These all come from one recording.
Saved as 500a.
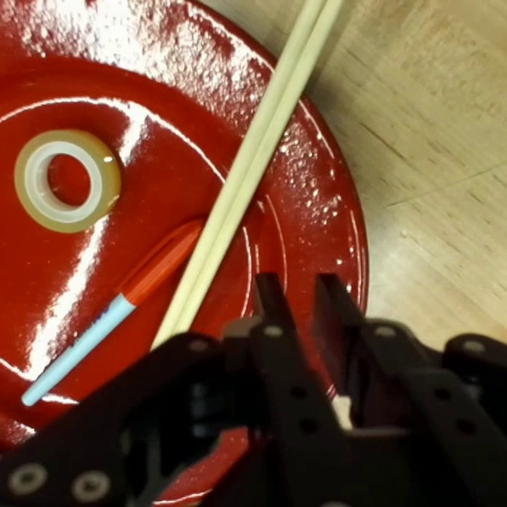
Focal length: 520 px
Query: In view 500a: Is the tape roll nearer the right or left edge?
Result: left
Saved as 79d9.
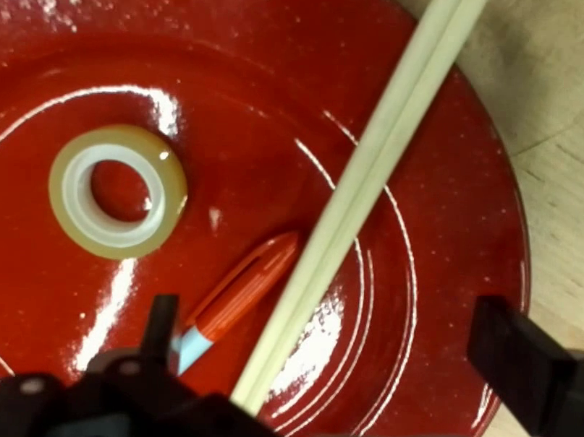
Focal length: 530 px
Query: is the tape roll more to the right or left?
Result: left
